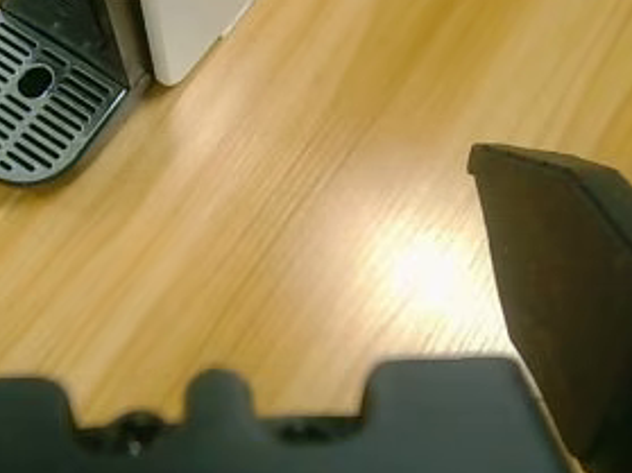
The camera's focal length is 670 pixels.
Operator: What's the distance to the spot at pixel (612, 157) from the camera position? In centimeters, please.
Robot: It's about 37.9 centimeters away.
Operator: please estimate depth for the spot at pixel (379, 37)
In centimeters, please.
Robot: Around 38.0 centimeters.
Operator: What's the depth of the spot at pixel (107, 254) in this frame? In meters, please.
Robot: That's 0.329 meters.
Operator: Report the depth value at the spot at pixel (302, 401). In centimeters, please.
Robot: Depth: 32.4 centimeters.
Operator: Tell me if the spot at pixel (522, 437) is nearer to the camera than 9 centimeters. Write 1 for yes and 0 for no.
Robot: 1
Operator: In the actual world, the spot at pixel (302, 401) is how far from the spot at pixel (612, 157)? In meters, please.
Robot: Looks like 0.208 meters.
